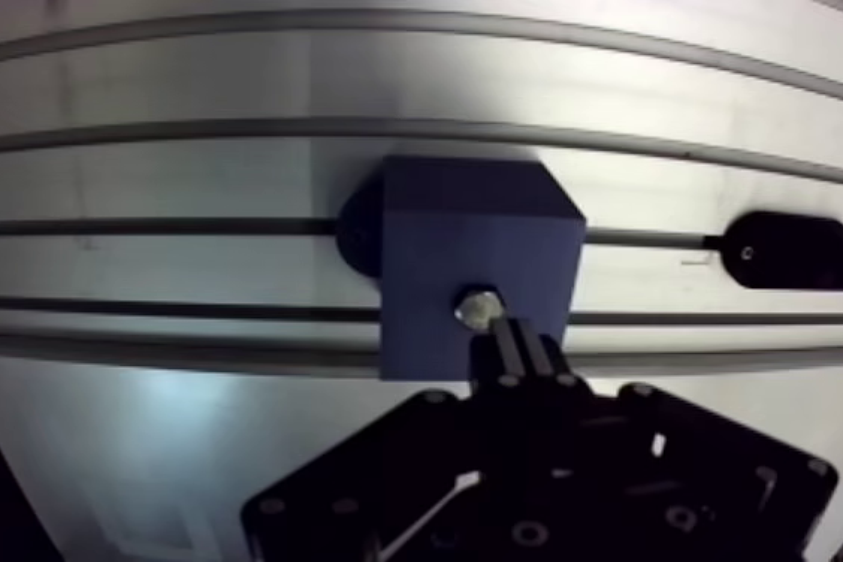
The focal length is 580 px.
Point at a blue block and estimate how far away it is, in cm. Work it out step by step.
Location: (485, 227)
Edges: (381, 268), (576, 268)
Size in pixels = 576 - 381 = 195 px
Real size ≈ 7.3 cm
Depth = focal length × real size / size in pixels = 580 × 7.3 / 195 = 21.7 cm
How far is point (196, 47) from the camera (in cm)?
22.9
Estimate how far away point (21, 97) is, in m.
0.232
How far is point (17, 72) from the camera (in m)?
0.226
